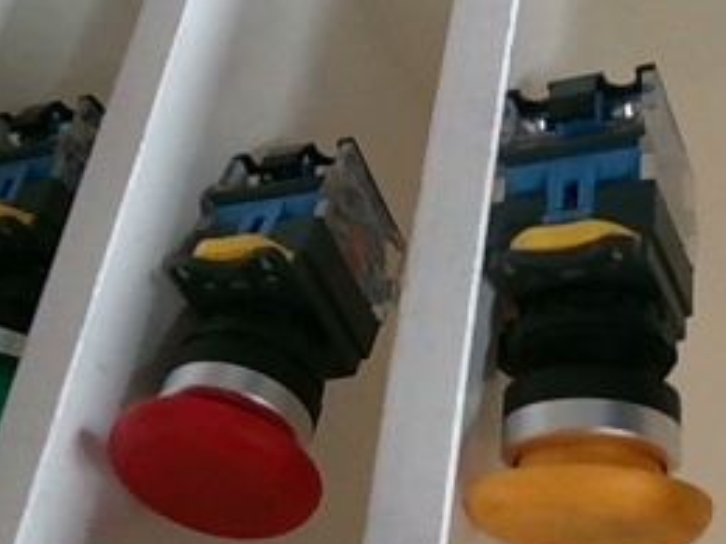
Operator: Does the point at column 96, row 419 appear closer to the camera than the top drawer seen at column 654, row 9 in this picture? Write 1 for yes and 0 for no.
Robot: 1
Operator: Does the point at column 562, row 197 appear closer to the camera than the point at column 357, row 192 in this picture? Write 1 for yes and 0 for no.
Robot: 1
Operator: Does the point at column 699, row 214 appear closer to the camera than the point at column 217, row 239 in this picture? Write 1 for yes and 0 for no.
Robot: 0
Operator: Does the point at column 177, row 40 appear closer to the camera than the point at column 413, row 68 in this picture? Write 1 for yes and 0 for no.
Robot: 1
